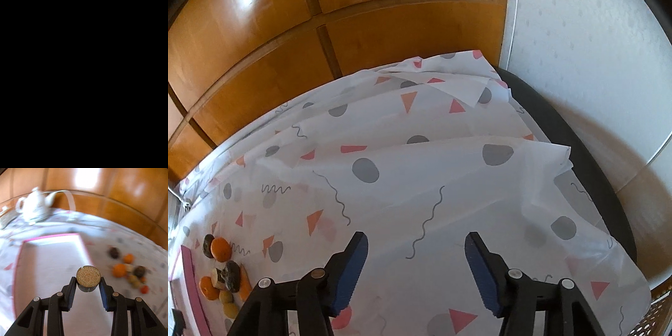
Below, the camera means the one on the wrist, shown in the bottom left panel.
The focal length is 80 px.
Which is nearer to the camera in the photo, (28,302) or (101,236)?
(28,302)

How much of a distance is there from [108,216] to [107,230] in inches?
5.60

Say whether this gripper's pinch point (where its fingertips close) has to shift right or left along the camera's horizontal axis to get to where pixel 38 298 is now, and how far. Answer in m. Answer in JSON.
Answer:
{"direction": "left", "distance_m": 0.052}

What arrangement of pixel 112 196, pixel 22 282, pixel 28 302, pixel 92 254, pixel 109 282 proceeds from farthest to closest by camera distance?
pixel 112 196 > pixel 92 254 > pixel 109 282 > pixel 22 282 > pixel 28 302

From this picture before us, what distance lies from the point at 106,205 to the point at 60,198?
10.58 inches

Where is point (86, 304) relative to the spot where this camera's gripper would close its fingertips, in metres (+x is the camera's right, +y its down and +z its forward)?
(-0.001, 0.068, 0.016)

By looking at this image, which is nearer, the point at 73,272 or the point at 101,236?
the point at 73,272

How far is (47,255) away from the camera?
8.42 inches

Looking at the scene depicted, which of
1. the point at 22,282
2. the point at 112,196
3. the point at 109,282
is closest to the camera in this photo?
the point at 22,282

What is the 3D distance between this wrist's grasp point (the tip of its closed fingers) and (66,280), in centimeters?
7.1

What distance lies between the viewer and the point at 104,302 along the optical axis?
0.068 m

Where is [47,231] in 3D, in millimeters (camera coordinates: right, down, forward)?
(-143, -83, 285)

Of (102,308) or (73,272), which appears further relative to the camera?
(73,272)

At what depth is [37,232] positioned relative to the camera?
0.274 meters

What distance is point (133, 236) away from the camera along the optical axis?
0.422 metres

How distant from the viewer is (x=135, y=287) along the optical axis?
7.59 inches

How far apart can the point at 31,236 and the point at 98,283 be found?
0.991 feet

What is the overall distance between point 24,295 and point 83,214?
1.478 ft

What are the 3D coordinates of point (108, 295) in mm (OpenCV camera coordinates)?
(25, 44, 69)

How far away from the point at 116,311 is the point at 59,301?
0.052 meters

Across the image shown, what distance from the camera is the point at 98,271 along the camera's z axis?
115 millimetres

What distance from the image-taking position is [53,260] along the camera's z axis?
208 mm

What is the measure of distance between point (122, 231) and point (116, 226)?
1.66 inches

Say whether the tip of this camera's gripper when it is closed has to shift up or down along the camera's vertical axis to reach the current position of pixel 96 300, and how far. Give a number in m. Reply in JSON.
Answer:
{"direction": "down", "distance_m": 0.063}

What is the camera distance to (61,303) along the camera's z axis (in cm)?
6.2

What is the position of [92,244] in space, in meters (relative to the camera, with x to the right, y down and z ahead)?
(0.029, -0.027, 0.289)

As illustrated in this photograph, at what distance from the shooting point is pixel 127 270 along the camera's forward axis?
21.3cm
